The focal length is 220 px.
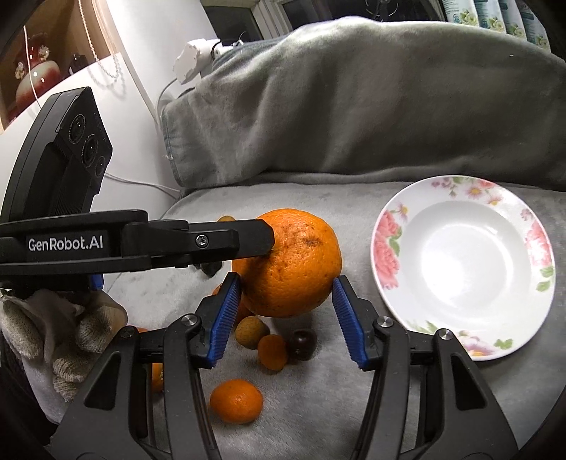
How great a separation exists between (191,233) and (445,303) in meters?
0.171

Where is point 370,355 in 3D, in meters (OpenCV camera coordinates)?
(0.030, 0.046, 0.061)

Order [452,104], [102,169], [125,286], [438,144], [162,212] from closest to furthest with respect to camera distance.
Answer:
[102,169] < [452,104] < [438,144] < [125,286] < [162,212]

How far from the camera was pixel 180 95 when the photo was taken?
35.7 centimetres

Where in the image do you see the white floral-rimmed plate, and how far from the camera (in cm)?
[463, 269], 13.2 cm

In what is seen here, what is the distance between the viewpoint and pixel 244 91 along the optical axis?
0.241 meters

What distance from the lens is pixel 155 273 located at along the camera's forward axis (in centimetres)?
28.2

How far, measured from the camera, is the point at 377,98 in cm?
19.1

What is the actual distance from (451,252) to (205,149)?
39.4cm

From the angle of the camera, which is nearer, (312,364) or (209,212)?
(312,364)

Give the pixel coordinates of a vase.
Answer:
[34,76]

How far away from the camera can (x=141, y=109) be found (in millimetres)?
340

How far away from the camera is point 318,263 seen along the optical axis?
0.115 metres

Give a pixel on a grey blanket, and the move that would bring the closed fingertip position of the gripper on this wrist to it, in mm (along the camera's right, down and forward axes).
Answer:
[354,106], offset (79, -171, 87)

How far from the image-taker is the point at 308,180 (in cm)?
31.4

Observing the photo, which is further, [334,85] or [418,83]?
[334,85]

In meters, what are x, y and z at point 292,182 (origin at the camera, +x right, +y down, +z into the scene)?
(0.012, -0.062, 0.329)

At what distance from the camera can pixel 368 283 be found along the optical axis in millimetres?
168

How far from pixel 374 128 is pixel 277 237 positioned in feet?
0.617

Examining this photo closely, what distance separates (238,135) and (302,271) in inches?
10.23
